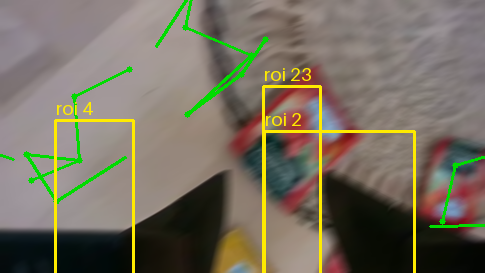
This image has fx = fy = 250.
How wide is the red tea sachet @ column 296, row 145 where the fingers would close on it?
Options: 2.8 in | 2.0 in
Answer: 2.8 in
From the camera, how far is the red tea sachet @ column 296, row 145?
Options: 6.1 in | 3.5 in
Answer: 6.1 in
